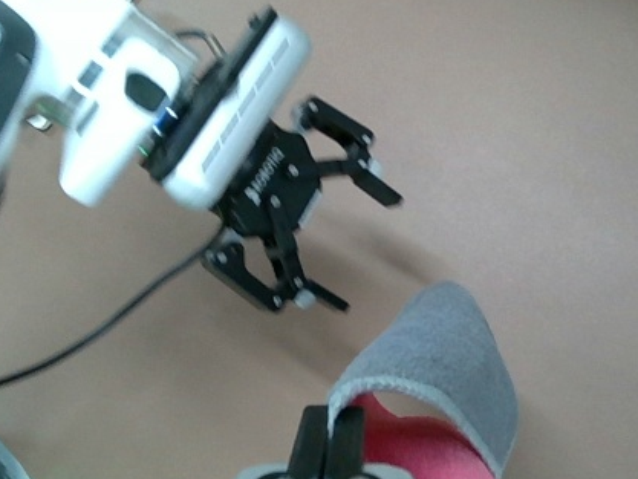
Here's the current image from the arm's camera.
[INFO] extra camera distance the surface at (118,135) compared to the surface at (459,401) (inches): 6
[INFO] depth of the towel (inches): 7
